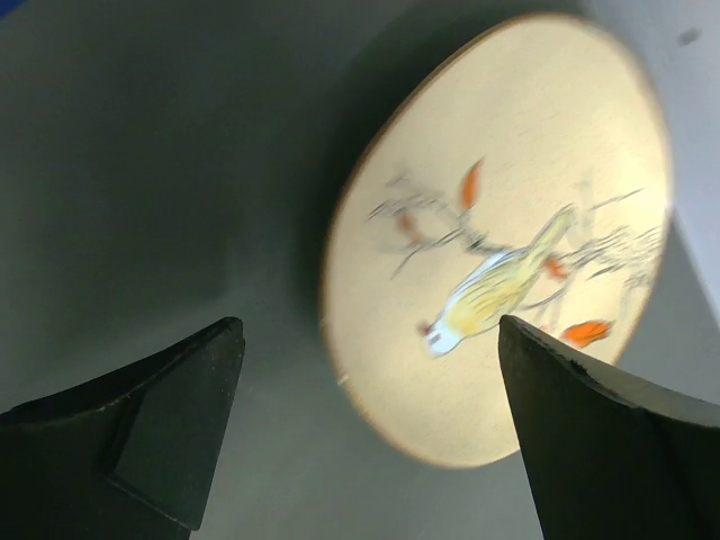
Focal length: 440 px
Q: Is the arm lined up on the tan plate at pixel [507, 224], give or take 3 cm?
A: No
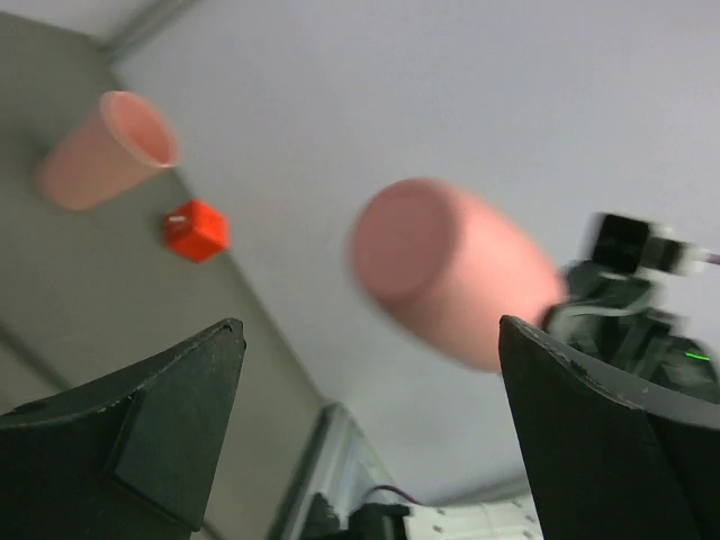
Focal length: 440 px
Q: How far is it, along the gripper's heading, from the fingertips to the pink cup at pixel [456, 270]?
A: 2.9 cm
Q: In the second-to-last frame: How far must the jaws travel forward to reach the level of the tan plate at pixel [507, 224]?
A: 6.8 cm
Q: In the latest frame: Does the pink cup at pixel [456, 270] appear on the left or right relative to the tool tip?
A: Right
